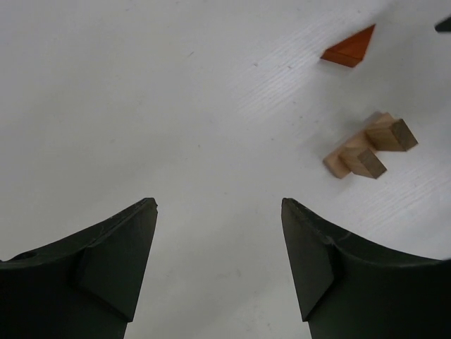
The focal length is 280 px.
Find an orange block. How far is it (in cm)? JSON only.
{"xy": [348, 53], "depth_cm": 29.9}
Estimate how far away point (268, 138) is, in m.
0.343
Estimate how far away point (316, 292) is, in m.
0.091
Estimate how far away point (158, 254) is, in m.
0.368
